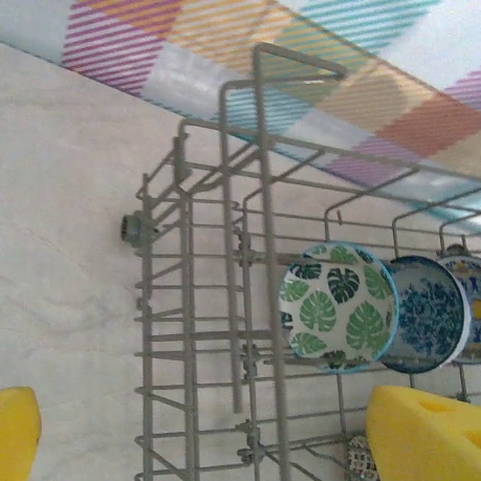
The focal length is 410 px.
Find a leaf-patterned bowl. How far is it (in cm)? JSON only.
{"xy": [336, 304], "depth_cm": 43.3}
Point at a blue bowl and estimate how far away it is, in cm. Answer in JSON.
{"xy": [432, 312], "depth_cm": 41.3}
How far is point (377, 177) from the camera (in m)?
0.56
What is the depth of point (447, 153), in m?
0.50
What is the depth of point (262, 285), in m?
0.46
